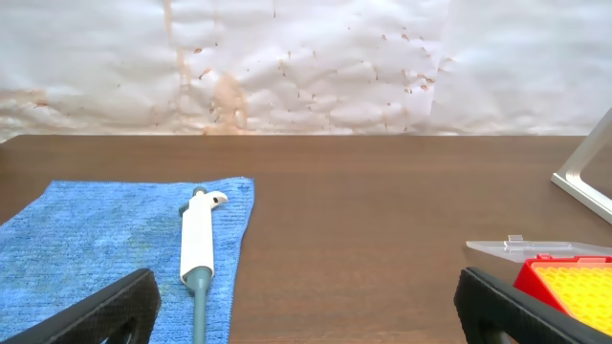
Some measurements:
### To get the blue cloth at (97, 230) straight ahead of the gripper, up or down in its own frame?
down

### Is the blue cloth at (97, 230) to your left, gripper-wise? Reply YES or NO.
YES

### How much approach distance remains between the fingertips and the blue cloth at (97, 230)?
20.2 centimetres

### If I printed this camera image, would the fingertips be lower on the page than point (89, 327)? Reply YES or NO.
NO

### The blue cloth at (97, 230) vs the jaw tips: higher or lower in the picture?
higher

